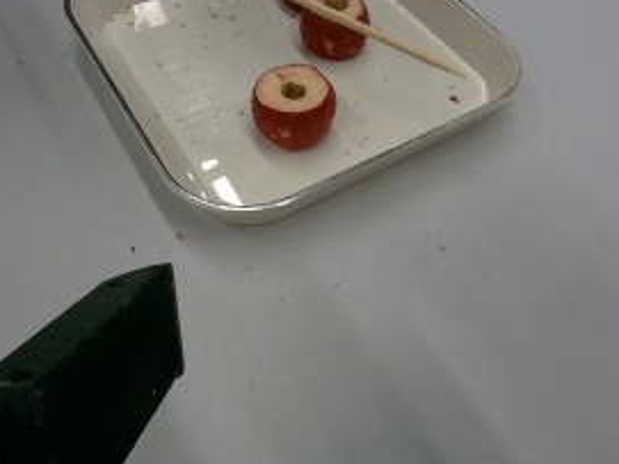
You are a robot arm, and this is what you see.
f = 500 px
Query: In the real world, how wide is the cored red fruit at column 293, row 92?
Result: 0.029 m
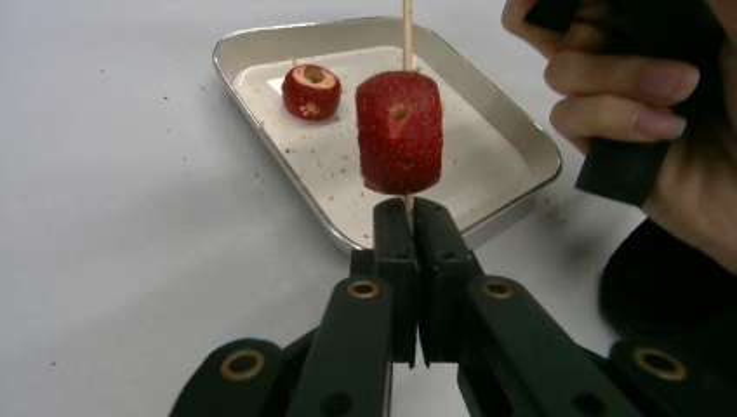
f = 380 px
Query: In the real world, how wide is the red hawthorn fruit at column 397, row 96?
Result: 0.019 m
